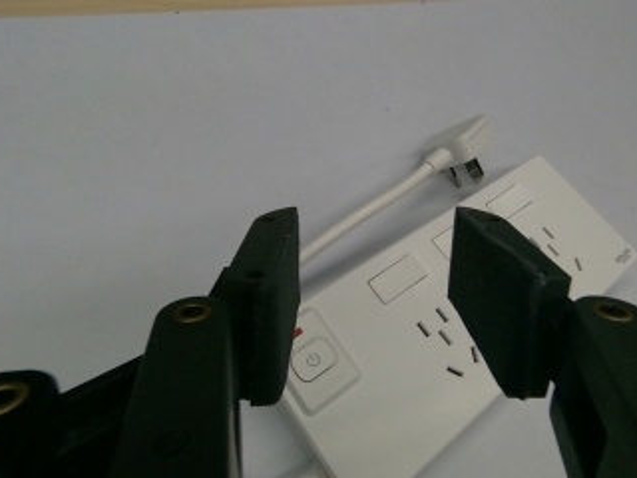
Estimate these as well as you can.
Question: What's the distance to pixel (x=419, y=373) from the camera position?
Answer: 7.4 inches

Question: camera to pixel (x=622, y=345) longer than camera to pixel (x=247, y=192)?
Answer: no

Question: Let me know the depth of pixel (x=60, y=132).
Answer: 9.8 inches

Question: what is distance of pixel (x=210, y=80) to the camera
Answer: 11.1 inches

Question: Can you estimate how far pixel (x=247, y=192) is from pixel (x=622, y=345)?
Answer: 8.2 inches

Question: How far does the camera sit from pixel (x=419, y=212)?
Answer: 10.2 inches

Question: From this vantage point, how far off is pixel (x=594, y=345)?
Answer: 2.5 inches

